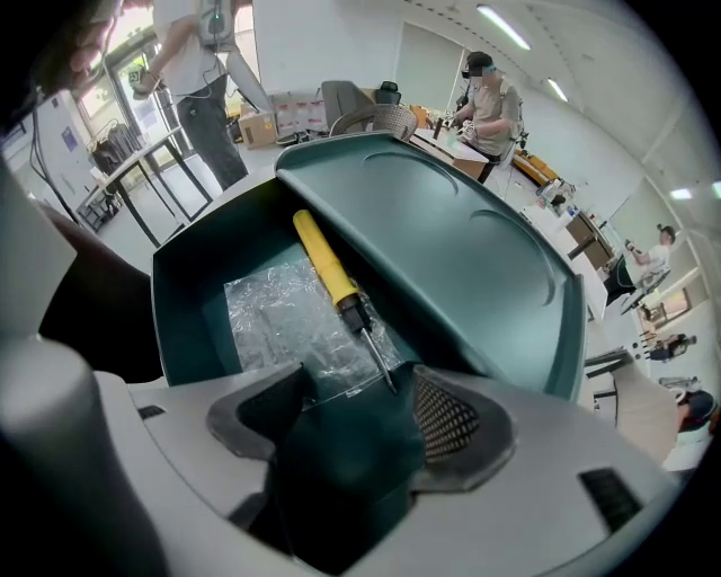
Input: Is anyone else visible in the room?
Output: Yes, several people.
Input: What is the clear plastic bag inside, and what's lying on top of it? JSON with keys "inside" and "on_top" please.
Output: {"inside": "dark green box", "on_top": "yellow-handled screwdriver"}
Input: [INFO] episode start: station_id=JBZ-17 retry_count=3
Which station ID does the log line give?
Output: JBZ-17
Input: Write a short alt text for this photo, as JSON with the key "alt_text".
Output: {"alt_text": "Wrist view of a gripper over an open dark green box holding a yellow-handled tool and a clear plastic bag, with people working in the room behind"}
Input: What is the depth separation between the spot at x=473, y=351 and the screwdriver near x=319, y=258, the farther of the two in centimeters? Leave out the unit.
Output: 5.4
